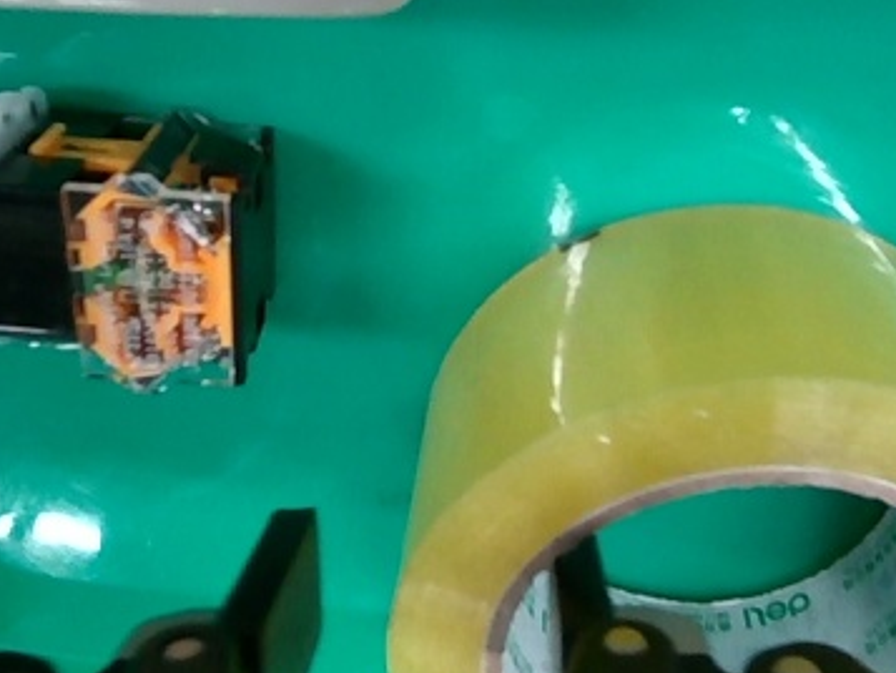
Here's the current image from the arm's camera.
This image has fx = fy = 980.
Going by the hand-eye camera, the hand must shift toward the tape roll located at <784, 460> up.
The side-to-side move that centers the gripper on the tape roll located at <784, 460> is 5 cm to the right.
